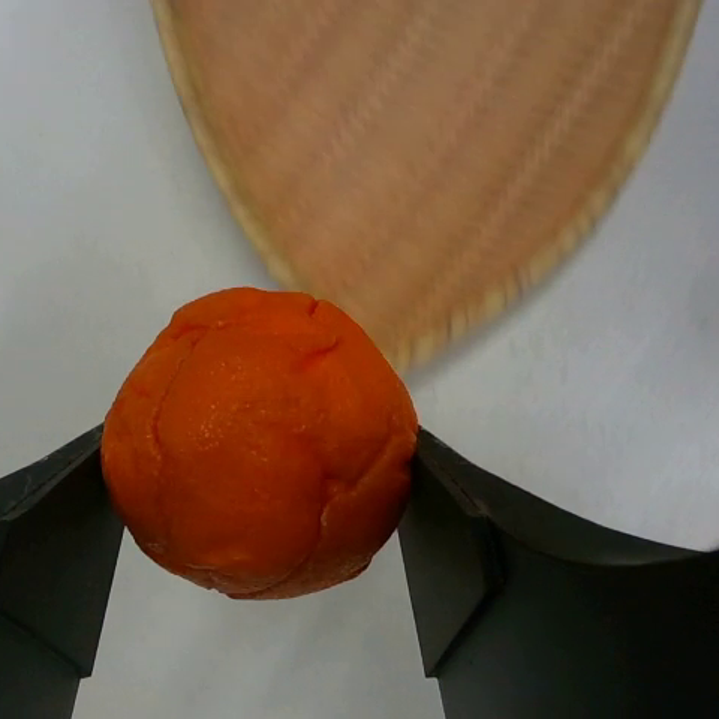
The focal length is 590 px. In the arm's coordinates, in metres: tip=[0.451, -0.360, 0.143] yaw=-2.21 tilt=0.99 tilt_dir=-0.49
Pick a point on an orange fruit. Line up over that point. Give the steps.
Orange fruit: pixel (261, 442)
Where the gripper would land: (260, 432)
Offset right in the picture ~ 0.013 m
Offset up in the picture ~ 0.000 m
Picture right, in the arm's axes = (cos(yaw), sin(yaw)) = (cos(-2.21), sin(-2.21)) = (-0.597, -0.803)
Picture up, in the arm's axes = (-sin(yaw), cos(yaw)) = (0.803, -0.597)
Move = offset right * picture right + offset up * picture up = 0.013 * (-0.597, -0.803) + 0.000 * (0.803, -0.597) = (-0.008, -0.010) m
Target = tip + move = (0.451, -0.360) + (-0.008, -0.010) = (0.443, -0.370) m
Distance to move = sqrt((-0.008)**2 + (-0.010)**2) = 0.013 m
Already lined up (within 0.02 m)? 0.013 < 0.02, so yes
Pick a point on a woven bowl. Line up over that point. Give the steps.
Woven bowl: pixel (439, 150)
Where the gripper would land: (260, 432)
Offset right in the picture ~ 0.053 m
Offset up in the picture ~ 0.123 m
Picture right, in the arm's axes = (cos(yaw), sin(yaw)) = (cos(-2.21), sin(-2.21)) = (-0.597, -0.803)
Picture up, in the arm's axes = (-sin(yaw), cos(yaw)) = (0.803, -0.597)
Move = offset right * picture right + offset up * picture up = 0.053 * (-0.597, -0.803) + 0.123 * (0.803, -0.597) = (0.067, -0.116) m
Target = tip + move = (0.451, -0.360) + (0.067, -0.116) = (0.518, -0.476) m
Distance to move = sqrt(0.067**2 + (-0.116)**2) = 0.134 m
Already lined up (within 0.02 m)? 0.134 >= 0.02, so no
